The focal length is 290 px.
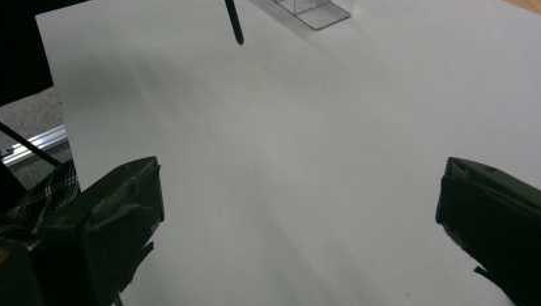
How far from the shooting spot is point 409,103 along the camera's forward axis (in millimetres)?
256

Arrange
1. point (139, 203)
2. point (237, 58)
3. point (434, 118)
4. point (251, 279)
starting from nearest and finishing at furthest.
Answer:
point (139, 203) < point (251, 279) < point (434, 118) < point (237, 58)

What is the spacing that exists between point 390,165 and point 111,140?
23.7 centimetres

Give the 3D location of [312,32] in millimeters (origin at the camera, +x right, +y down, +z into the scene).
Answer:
(49, -140, 329)

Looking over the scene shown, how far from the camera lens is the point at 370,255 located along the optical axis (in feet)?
0.596

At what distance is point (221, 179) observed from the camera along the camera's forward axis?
222mm

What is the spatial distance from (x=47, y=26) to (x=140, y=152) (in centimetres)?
26.2

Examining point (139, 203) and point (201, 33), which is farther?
point (201, 33)

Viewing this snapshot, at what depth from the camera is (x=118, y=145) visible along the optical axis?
0.248 metres

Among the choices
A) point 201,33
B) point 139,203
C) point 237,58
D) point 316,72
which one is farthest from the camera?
point 201,33

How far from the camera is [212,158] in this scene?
9.23 inches

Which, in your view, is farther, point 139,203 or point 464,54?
point 464,54

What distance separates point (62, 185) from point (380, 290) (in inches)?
13.15

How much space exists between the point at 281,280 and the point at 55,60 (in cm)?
34.2

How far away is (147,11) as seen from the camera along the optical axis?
1.218 ft

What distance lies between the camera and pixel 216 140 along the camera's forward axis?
245 mm

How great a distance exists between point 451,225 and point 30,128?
1524mm

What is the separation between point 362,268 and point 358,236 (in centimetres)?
2.1

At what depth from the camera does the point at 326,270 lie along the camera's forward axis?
17.8cm

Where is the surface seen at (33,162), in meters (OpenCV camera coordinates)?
(-0.882, 0.036, 1.050)

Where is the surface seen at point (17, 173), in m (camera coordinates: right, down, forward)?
(-0.915, 0.073, 1.023)

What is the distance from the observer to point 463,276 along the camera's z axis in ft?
0.560
